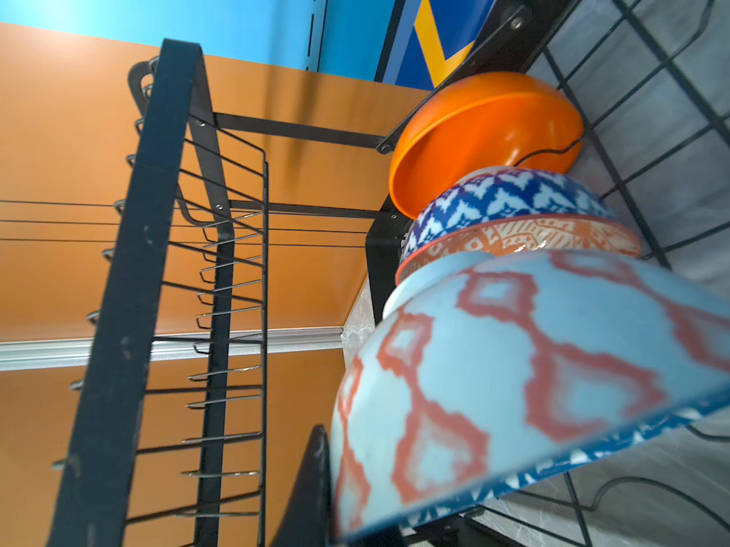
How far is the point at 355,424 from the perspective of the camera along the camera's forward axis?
6.8 centimetres

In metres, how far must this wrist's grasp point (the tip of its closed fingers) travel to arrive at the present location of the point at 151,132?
0.139

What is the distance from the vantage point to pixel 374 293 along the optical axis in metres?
0.370

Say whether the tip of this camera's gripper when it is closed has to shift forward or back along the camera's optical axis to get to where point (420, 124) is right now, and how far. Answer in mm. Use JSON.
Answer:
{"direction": "forward", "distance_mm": 78}

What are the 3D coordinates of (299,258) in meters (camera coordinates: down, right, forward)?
(-0.027, -0.126, 0.572)

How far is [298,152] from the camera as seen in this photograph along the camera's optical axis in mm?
395

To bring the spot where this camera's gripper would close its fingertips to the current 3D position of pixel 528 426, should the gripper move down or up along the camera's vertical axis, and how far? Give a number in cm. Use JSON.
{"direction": "up", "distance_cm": 2.6}

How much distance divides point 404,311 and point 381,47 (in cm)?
33.1

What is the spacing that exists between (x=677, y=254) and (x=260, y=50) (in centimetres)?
34.9

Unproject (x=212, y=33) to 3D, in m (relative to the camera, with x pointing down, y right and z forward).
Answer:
(-0.214, -0.145, 0.274)

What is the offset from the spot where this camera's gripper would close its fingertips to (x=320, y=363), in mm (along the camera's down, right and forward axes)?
(173, -112, 709)

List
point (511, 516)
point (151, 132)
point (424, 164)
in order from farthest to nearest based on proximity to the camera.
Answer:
point (511, 516)
point (424, 164)
point (151, 132)

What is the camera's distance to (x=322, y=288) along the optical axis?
66.9 cm

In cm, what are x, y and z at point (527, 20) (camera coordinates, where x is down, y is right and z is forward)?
(-13.7, 9.3, 18.3)

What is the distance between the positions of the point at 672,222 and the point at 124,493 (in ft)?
0.794

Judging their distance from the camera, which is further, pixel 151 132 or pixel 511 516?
pixel 511 516

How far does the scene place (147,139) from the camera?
124 millimetres

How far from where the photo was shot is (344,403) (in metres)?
0.077

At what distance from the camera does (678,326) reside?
5.7 centimetres

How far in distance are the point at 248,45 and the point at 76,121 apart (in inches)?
8.20

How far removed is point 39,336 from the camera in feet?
1.973

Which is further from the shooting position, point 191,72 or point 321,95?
point 321,95

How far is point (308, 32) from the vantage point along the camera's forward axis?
0.292 meters

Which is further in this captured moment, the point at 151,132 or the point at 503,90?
the point at 503,90

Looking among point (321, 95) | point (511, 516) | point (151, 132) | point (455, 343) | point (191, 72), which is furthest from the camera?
point (321, 95)

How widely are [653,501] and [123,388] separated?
0.819ft

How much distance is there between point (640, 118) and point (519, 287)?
17.3cm
